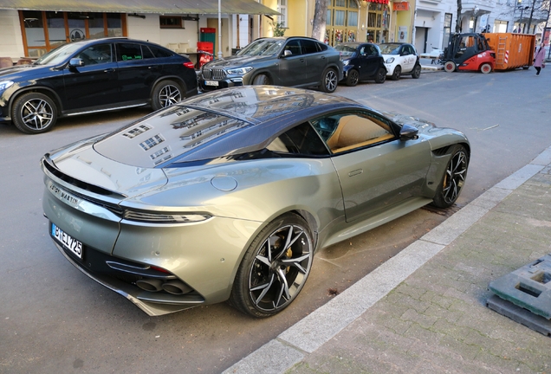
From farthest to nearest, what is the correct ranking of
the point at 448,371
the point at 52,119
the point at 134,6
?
the point at 134,6 > the point at 52,119 > the point at 448,371

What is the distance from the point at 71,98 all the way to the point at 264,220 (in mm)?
7433

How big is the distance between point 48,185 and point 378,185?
8.74ft

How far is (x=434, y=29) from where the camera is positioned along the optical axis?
133 feet

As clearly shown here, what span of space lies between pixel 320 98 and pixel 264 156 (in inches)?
46.8

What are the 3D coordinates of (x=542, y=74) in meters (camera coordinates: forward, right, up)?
(27.11, 15.06, 6.37)

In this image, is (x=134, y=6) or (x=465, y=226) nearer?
(x=465, y=226)

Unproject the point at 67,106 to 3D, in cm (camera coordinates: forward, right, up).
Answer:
(918, -398, 153)

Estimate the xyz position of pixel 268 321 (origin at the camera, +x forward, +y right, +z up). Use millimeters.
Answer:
(3410, -52, -955)

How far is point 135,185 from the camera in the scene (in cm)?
299

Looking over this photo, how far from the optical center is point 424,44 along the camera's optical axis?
133 feet

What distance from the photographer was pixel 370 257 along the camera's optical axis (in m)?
4.41

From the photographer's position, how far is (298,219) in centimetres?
342

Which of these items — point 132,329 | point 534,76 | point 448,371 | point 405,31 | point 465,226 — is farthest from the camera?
point 405,31

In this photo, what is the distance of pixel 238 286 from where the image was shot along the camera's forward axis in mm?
3100

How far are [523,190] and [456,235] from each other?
2.14 metres

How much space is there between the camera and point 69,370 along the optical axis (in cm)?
285

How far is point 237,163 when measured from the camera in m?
3.29

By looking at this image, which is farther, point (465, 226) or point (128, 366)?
point (465, 226)

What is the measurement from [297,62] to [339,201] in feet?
34.4

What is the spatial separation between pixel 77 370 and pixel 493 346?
2527 millimetres

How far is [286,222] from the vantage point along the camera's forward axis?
3.32 m

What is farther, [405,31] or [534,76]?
[405,31]
